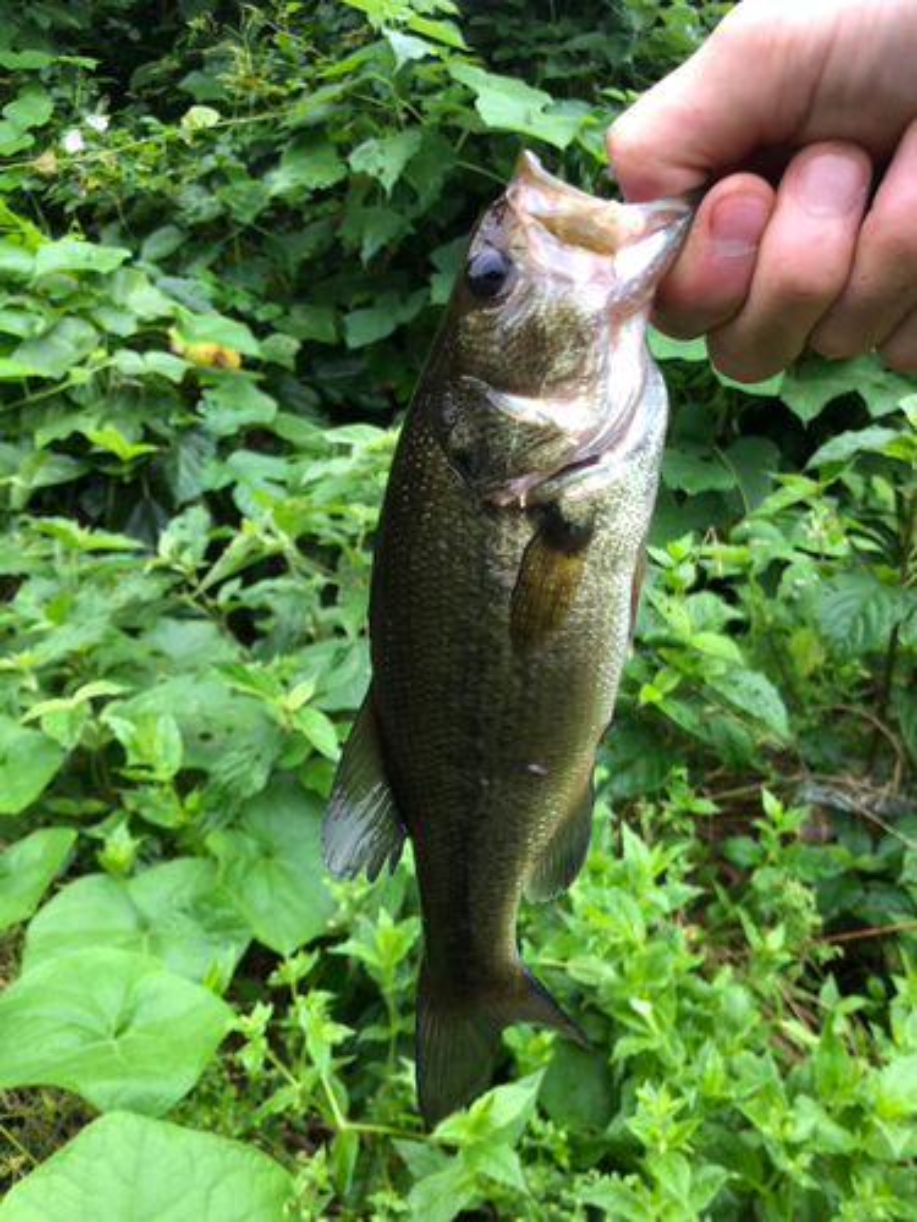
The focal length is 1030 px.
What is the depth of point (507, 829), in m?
0.306
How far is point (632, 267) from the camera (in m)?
0.272
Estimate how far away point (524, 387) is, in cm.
28.3
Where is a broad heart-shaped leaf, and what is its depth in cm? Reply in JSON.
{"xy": [145, 920], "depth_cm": 43.8}
